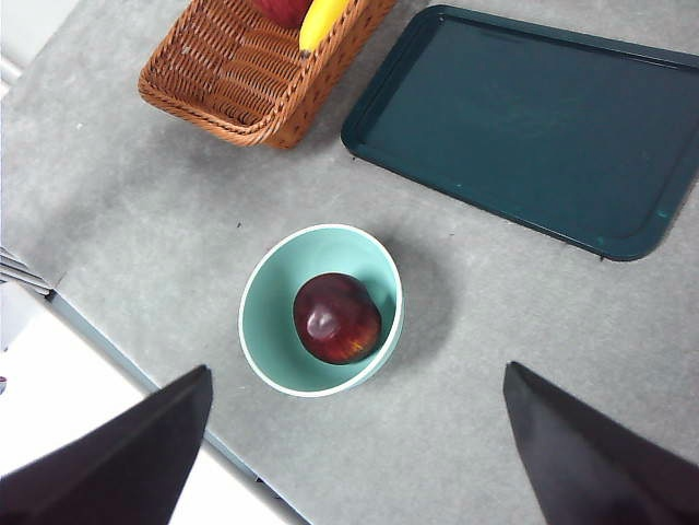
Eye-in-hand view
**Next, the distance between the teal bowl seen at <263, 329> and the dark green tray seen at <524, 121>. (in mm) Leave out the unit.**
254

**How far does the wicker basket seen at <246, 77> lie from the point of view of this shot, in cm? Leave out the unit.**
51.0

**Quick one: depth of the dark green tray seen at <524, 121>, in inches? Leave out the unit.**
15.1

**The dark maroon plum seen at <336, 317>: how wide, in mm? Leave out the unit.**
60

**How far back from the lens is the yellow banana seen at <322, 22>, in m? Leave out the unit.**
0.434

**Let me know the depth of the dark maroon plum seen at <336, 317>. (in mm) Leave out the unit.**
324

